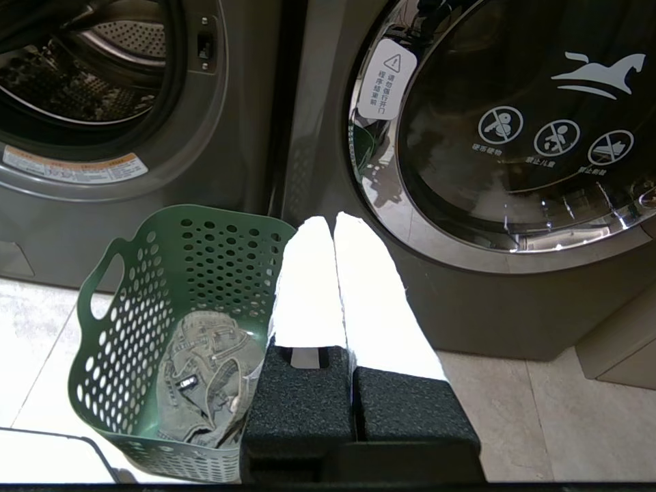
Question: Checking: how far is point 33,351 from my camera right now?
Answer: Somewhere near 84.8 centimeters.

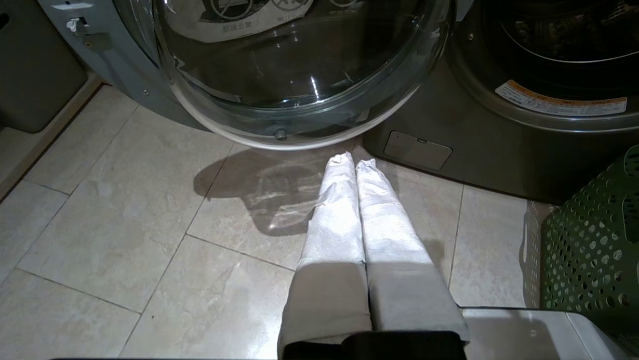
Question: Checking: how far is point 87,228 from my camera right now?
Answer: Somewhere near 89.1 centimeters.

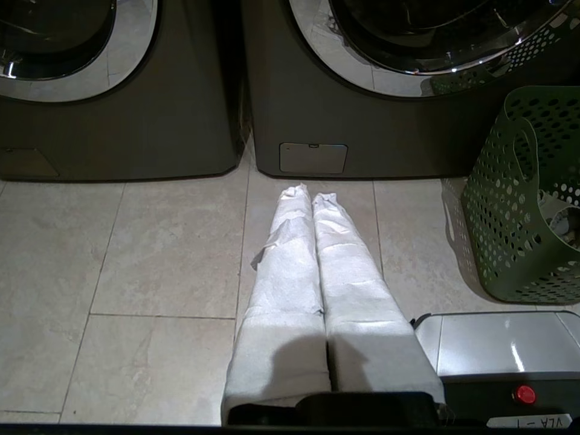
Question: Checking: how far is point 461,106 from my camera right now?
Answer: Somewhere near 86.0 centimeters.

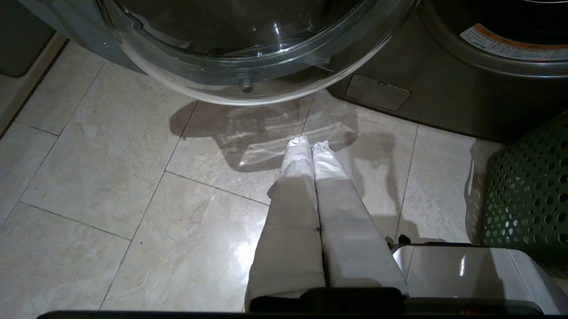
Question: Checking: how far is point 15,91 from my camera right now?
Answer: Somewhere near 87.6 centimeters.

